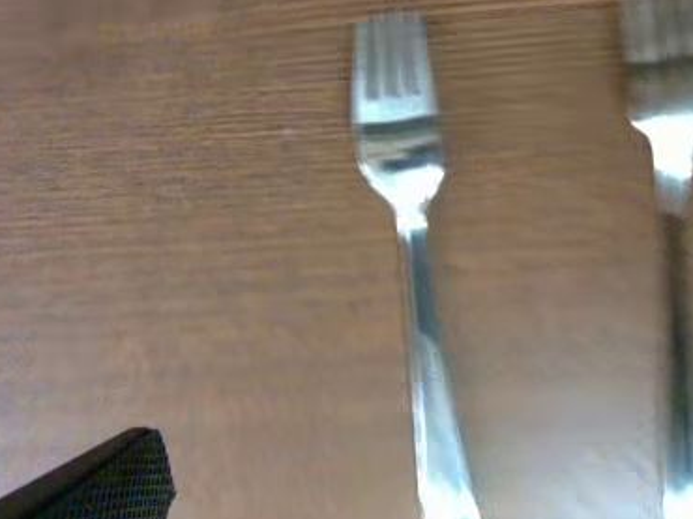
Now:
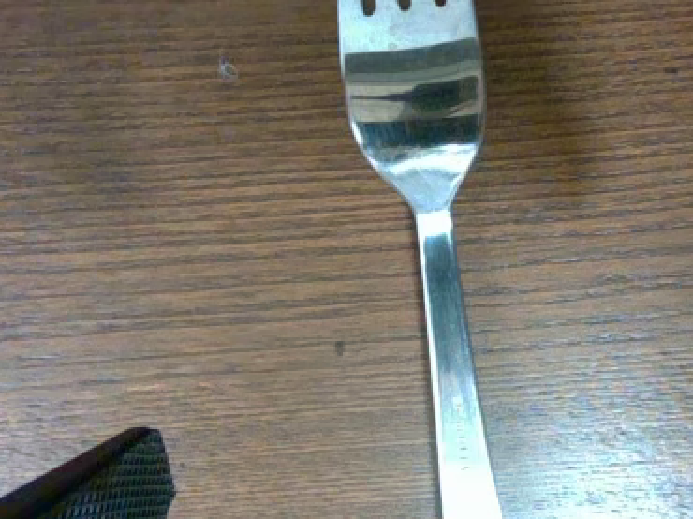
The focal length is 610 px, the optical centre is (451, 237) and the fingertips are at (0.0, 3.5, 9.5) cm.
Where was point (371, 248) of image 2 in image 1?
[374, 242]
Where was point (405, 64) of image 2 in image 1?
[394, 127]
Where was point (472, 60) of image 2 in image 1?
[434, 124]
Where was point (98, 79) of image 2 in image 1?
[211, 138]
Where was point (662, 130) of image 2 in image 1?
[551, 168]
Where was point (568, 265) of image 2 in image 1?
[499, 255]
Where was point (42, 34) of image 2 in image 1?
[182, 113]
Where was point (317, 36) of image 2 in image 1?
[343, 113]
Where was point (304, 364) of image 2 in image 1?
[329, 317]
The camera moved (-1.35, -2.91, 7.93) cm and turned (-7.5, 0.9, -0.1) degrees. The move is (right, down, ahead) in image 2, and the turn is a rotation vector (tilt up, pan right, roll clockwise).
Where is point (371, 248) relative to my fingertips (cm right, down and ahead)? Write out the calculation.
In image 1: (374, 242)
Lens distortion: small
Without the rotation = (374, 242) rotated by (7.5, -0.9, 0.1) degrees = (364, 162)
Disparity in y = 162 - 248 = -86 px
Pixels from centre = 162 - 237 = -75 px
Depth = (focal length * move down - pixels from centre * move ahead) / disparity = (610 * (-2.91) - (-75) * 7.93) / (-86) = (-1775.1 - (-594.75)) / (-86) = -1180.35 / (-86) = 13.7 cm
Right of the camera = (x - centre x) * depth / focal length = (371 - 451) * 13.7 / 610 = -1.8 cm
Down from the camera = (y - centre y) * depth / focal length = (248 - 237) * 13.7 / 610 = 0.2 cm
Offset = (right, down, depth) - fingertips = (-1.8, 0.2, 13.7) - (0.0, 3.5, 9.5) = (-1.8, -3.3, 4.2) cm
If I closed now, would that point be between the fingertips? no
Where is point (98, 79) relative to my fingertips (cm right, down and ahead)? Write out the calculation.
In image 1: (211, 138)
Lens distortion: small
Without the rotation = (211, 138) rotated by (7.5, -0.9, 0.1) degrees = (192, 52)
Disparity in x = 192 - 98 = 94 px
Pixels from centre = 192 - 451 = -259 px
Depth = (focal length * move right - pixels from centre * move ahead) / disparity = (610 * (-1.35) - (-259) * 7.93) / 94 = (-823.5 - (-2053.87)) / 94 = 1230.37 / 94 = 13.1 cm
Right of the camera = (x - centre x) * depth / focal length = (98 - 451) * 13.1 / 610 = -7.6 cm
Down from the camera = (y - centre y) * depth / focal length = (79 - 237) * 13.1 / 610 = -3.4 cm
Offset = (right, down, depth) - fingertips = (-7.6, -3.4, 13.1) - (0.0, 3.5, 9.5) = (-7.6, -6.9, 3.6) cm
If I closed now, would that point be between the fingertips? no
